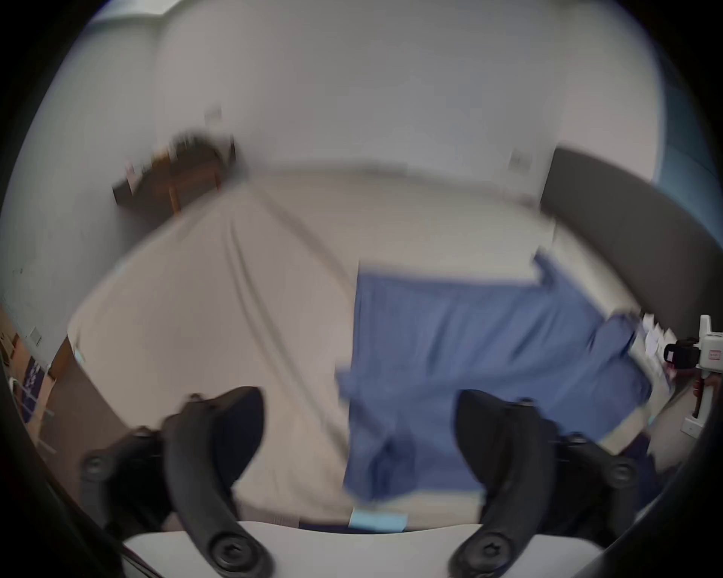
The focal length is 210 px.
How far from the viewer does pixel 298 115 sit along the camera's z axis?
103.3cm

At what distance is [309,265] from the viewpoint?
17.14 inches

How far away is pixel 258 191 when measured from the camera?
36.05 inches

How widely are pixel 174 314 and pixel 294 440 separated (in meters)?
0.331

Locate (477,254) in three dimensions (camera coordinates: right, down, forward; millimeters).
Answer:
(308, -96, 513)

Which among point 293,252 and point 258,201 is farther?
point 258,201

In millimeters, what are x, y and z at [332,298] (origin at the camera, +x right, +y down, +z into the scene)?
(-51, 14, 367)

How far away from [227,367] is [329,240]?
36.9 centimetres

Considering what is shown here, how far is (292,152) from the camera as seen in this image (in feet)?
3.959

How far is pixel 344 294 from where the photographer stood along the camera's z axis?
14.71 inches

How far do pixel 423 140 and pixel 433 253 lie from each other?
1.029m

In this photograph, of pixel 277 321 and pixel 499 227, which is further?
pixel 499 227

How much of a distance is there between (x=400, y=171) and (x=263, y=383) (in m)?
1.373

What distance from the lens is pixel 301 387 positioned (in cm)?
24.6

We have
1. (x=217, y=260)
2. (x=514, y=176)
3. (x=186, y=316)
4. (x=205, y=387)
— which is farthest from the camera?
(x=514, y=176)

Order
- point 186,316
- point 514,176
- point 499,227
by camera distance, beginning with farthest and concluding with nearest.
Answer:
point 514,176 > point 499,227 > point 186,316

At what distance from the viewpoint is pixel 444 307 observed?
0.353 metres

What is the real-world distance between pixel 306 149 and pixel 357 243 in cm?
111.9

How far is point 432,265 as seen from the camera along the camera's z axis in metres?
0.458

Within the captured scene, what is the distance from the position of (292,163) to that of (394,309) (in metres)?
1.384

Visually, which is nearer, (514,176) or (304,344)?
(304,344)

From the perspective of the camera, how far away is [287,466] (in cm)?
16.8

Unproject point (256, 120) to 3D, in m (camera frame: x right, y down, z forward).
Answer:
(-0.721, -1.161, 1.051)
